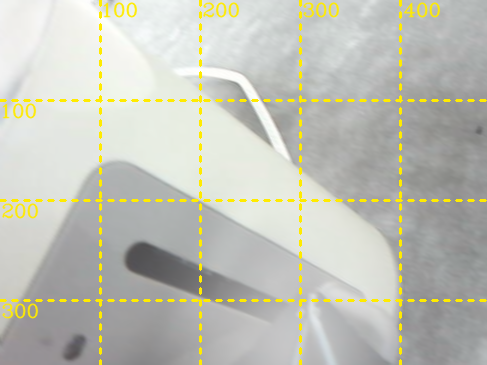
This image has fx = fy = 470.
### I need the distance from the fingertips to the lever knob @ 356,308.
approximately 3.0 cm

